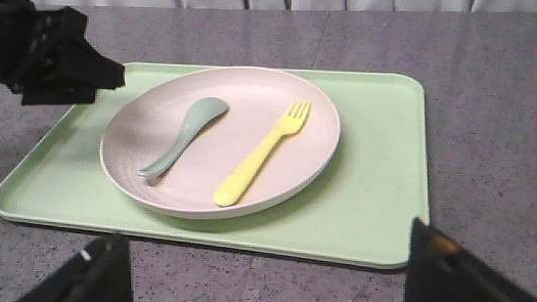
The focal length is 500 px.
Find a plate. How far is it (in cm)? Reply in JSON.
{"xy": [143, 128], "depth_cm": 51.9}
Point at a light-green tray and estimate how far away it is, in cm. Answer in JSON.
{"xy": [353, 215], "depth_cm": 41.1}
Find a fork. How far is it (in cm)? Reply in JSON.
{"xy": [232, 188], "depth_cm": 43.5}
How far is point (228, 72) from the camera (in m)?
0.57
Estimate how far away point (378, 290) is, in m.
0.36
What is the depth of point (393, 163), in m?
0.46
